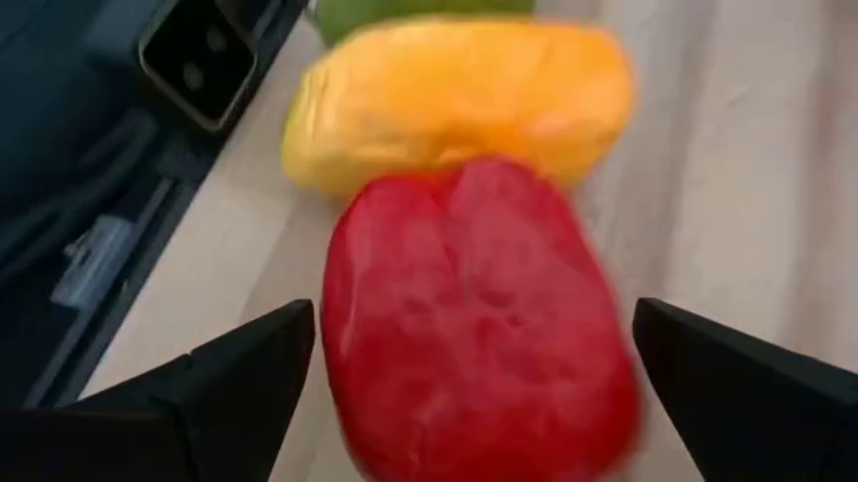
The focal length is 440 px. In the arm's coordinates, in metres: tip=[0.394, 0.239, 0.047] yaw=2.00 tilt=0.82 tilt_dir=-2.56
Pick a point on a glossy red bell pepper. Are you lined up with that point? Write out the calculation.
Glossy red bell pepper: at (468, 315)
Spot straight below the gripper: (472, 316)
Gap right in the picture ≈ 0.000 m
Gap up in the picture ≈ -0.005 m
Picture right, in the arm's axes = (cos(yaw), sin(yaw)) = (cos(2.00), sin(2.00)) = (-0.416, 0.909)
Picture up, in the arm's axes = (-sin(yaw), cos(yaw)) = (-0.909, -0.416)
Move = gap right × picture right + gap up × picture up = 0.000 × (-0.416, 0.909) + (-0.005) × (-0.909, -0.416) = (0.005, 0.002) m
New position = tip + move = (0.394, 0.239) + (0.005, 0.002) = (0.399, 0.241) m
Length of the move = √(0.005² + 0.002²) = 0.005 m
Lined up (within 0.02 m)? 0.005 < 0.02, so yes
